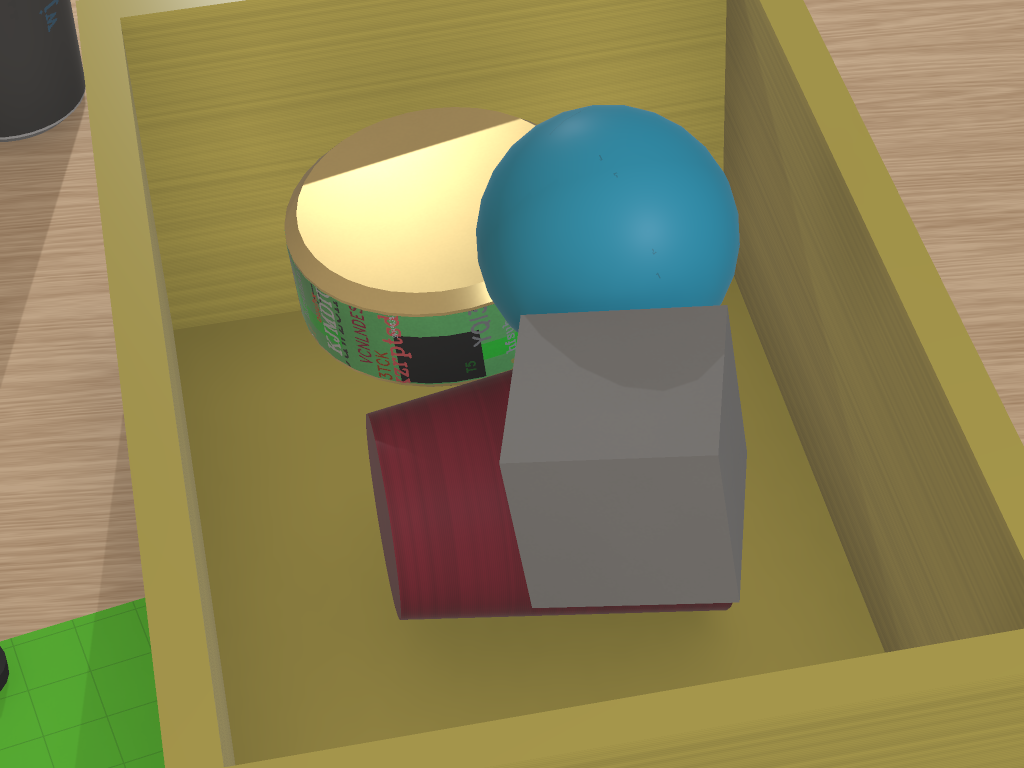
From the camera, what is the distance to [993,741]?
1.798 feet

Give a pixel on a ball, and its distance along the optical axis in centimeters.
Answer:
(606,218), 62.0 centimeters

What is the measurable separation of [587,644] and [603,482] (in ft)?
0.403

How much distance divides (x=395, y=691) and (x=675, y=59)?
213 millimetres

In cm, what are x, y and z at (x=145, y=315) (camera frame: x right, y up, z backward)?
(-9.0, 1.7, -63.1)

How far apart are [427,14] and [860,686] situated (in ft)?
0.945

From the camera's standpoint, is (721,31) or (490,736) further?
(721,31)

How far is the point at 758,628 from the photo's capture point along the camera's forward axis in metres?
0.703

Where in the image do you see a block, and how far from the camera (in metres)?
[626, 457], 0.583 metres

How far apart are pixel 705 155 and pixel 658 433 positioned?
88 millimetres

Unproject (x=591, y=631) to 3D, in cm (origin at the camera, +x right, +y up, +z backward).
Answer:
(2.2, -6.8, -70.5)

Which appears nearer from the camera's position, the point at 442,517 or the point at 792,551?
the point at 442,517

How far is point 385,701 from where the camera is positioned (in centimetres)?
68.9

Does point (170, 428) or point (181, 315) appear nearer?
point (170, 428)

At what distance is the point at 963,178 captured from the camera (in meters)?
0.854

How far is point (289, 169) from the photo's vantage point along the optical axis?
77.3 cm

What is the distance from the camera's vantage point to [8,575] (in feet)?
2.416

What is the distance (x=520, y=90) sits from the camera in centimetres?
77.0

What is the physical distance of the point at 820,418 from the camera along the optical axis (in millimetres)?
727
